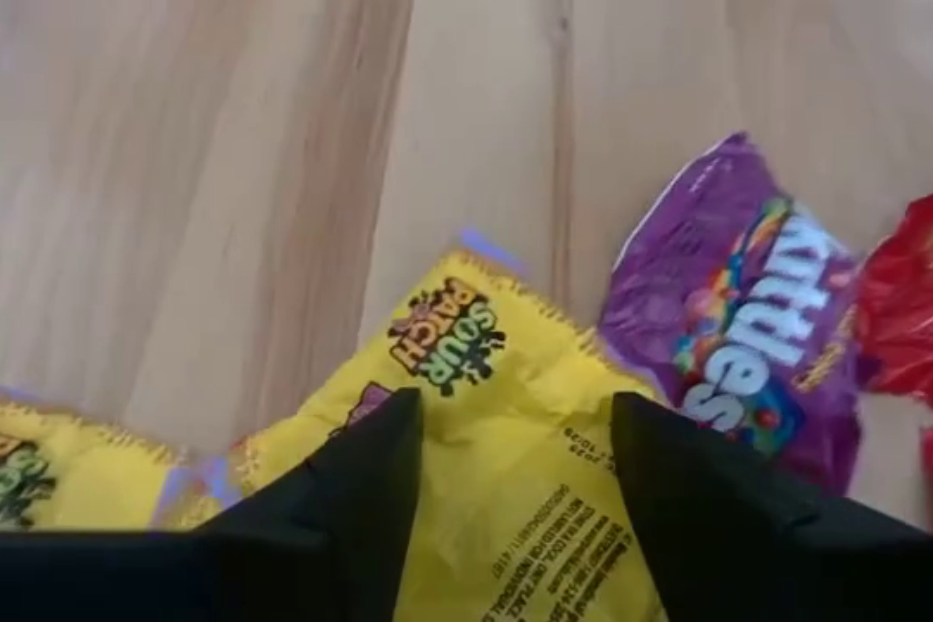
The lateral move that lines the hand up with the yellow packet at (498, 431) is 0.5 cm to the left.
